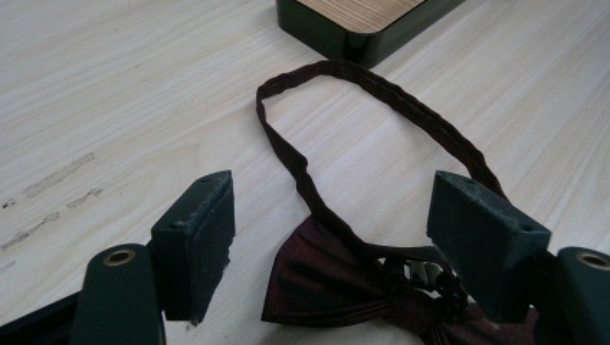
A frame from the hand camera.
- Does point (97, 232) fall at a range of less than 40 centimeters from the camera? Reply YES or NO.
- YES.
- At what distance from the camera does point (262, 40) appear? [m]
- 0.241 meters, roughly.
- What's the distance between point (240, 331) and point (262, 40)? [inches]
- Just about 7.9 inches.
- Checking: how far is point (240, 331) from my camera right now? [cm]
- About 13.5 centimeters.
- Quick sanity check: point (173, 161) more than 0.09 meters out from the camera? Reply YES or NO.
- YES.
